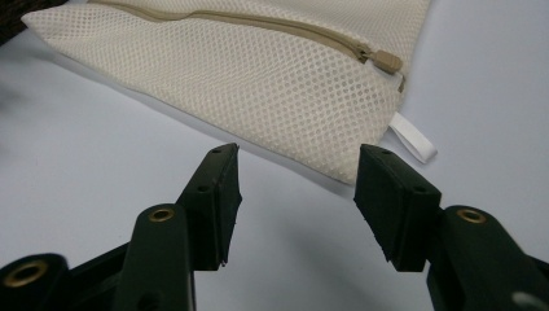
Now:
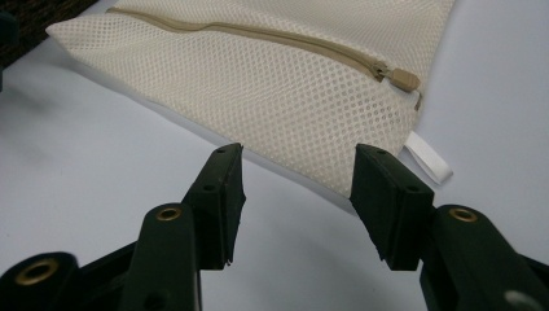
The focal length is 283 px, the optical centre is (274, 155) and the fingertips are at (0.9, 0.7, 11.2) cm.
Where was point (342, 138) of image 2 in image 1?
[327, 118]
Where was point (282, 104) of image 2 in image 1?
[267, 86]
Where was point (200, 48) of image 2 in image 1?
[182, 35]
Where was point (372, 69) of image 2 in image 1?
[355, 51]
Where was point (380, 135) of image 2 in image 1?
[365, 115]
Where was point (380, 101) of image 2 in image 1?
[363, 82]
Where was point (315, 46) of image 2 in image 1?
[299, 29]
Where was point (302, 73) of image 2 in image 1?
[286, 56]
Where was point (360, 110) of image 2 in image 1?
[345, 91]
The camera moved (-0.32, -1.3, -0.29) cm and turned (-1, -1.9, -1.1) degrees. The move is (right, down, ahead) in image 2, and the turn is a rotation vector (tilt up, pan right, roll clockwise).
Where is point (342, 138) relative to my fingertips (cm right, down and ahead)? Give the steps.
Same point in image 1: (327, 118)
Lens distortion: small
Corrected for the turn = (327, 118) rotated by (1, 1.9, 1.1) degrees = (338, 114)
Disparity in y = 114 - 138 = -24 px
Pixels from centre = 114 - 155 = -41 px
Depth = (focal length * move down - pixels from centre * move ahead) / disparity = (283 * (-1.3) - (-41) * (-0.29)) / (-24) = (-367.9 - 11.89) / (-24) = -379.79 / (-24) = 15.8 cm
Right of the camera = (x - centre x) * depth / focal length = (342 - 274) * 15.8 / 283 = 3.8 cm
Down from the camera = (y - centre y) * depth / focal length = (138 - 155) * 15.8 / 283 = -0.9 cm
From the fingertips = (right, down, depth) - fingertips = (3.8, -0.9, 15.8) - (0.9, 0.7, 11.2) = (2.9, -1.6, 4.6) cm
Would the fingertips close on that exact spot? no
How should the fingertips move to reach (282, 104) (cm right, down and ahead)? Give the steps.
Same point in image 1: (267, 86)
Lens distortion: small
Corrected for the turn = (267, 86) rotated by (1, 1.9, 1.1) degrees = (278, 81)
Disparity in y = 81 - 104 = -23 px
Pixels from centre = 81 - 155 = -74 px
Depth = (focal length * move down - pixels from centre * move ahead) / disparity = (283 * (-1.3) - (-74) * (-0.29)) / (-23) = (-367.9 - 21.46) / (-23) = -389.36 / (-23) = 16.9 cm
Right of the camera = (x - centre x) * depth / focal length = (282 - 274) * 16.9 / 283 = 0.5 cm
Down from the camera = (y - centre y) * depth / focal length = (104 - 155) * 16.9 / 283 = -3.0 cm
From the fingertips = (right, down, depth) - fingertips = (0.5, -3.0, 16.9) - (0.9, 0.7, 11.2) = (-0.4, -3.7, 5.7) cm
Would the fingertips close on that exact spot? no
